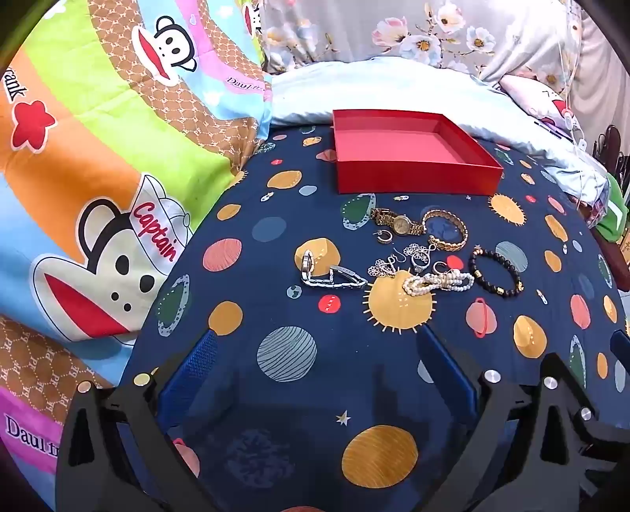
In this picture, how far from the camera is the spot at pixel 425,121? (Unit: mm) about 415 mm
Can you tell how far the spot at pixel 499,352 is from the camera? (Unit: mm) about 154 mm
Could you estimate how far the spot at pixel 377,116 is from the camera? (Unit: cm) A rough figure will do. about 42 cm
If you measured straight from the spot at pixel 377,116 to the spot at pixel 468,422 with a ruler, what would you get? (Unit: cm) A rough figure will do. about 51 cm
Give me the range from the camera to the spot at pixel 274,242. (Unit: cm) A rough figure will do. about 26 cm
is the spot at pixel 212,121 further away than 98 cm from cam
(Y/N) N
